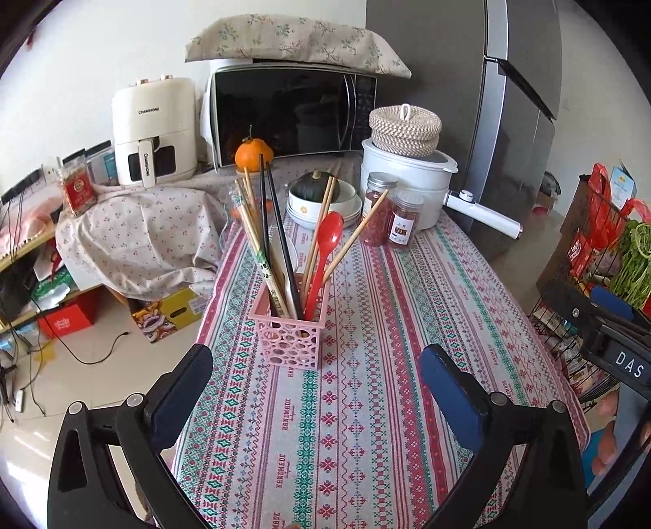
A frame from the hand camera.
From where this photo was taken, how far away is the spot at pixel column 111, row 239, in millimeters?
Around 466 mm.
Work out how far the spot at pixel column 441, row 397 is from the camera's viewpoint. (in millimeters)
Around 85 mm.
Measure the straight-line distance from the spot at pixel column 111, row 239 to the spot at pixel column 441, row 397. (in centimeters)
Around 70.2 cm.
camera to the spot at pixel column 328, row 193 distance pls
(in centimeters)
Around 27.3 cm.
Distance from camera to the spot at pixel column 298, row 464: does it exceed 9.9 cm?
Yes.
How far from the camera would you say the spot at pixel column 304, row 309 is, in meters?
Around 0.292 m.
